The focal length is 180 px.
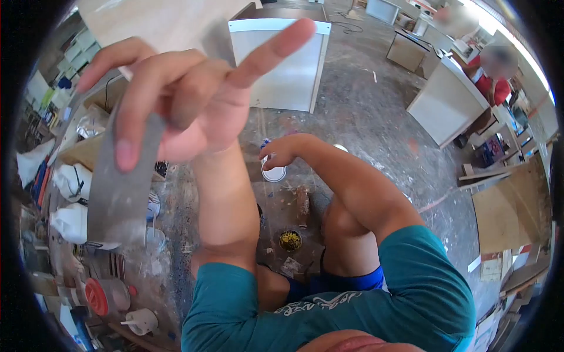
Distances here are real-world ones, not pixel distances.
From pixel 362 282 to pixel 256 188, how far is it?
2.095ft

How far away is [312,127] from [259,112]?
1.117 ft

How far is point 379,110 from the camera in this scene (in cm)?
110.1

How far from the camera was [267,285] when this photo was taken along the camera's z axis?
427 millimetres

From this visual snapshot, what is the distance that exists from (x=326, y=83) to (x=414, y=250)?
4.074 ft

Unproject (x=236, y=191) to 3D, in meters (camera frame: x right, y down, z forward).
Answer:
(-0.066, 0.016, 0.229)

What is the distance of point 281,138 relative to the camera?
39.4 centimetres

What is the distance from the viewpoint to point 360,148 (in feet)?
3.19

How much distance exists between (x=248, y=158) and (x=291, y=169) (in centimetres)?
24.8

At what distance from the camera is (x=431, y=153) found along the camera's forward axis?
3.219 feet

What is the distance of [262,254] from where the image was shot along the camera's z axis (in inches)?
30.03

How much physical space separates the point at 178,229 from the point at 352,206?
1.905 feet

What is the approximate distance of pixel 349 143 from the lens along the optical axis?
977 mm

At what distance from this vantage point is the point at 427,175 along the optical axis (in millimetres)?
923

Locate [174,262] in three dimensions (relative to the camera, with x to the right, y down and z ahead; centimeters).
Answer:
(-38.5, 28.2, 47.9)

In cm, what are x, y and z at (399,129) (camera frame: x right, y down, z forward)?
(78.5, -35.2, 105.2)

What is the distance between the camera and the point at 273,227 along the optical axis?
31.51 inches
